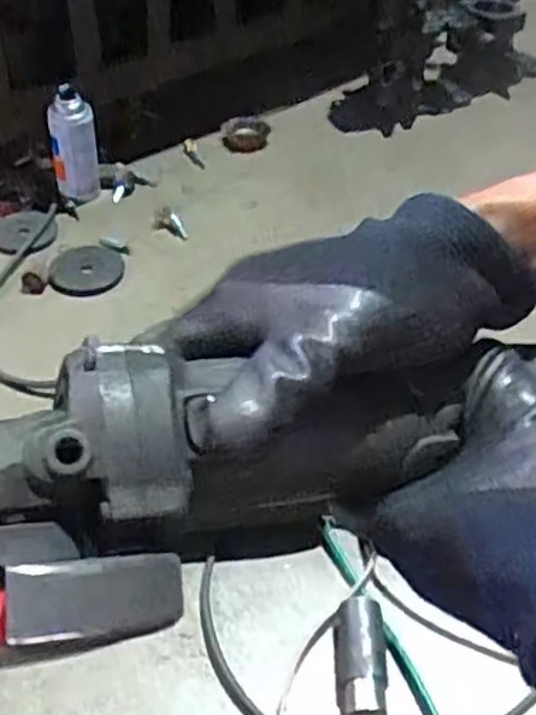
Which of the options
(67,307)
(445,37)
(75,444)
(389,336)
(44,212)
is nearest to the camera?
(75,444)

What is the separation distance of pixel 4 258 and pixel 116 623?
0.859 meters

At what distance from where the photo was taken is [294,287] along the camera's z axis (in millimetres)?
292

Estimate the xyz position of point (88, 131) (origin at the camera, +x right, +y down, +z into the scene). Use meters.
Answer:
(-0.245, -0.309, 1.073)

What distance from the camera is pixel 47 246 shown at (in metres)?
1.031

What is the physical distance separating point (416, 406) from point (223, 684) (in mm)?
400

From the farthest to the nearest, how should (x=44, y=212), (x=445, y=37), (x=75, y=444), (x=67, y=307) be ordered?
(x=445, y=37) → (x=44, y=212) → (x=67, y=307) → (x=75, y=444)

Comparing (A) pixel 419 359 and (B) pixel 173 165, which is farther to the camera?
(B) pixel 173 165

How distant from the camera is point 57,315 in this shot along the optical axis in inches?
36.54

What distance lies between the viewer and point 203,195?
1.110 meters

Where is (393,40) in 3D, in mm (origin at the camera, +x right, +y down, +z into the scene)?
(197, -499, 1249)

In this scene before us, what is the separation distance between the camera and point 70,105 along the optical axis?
1030 millimetres

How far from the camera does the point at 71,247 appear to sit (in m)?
1.023

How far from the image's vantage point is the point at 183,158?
120.8cm

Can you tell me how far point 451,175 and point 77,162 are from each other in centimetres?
68.6

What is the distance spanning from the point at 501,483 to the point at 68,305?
73.9cm

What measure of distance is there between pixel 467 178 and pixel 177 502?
1366 millimetres

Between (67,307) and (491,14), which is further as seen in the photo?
(491,14)

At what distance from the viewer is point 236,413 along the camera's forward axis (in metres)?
0.262

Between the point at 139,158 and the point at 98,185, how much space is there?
0.299ft

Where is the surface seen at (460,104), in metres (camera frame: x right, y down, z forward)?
(0.327, -0.431, 1.359)

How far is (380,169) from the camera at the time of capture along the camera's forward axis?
1.256 meters
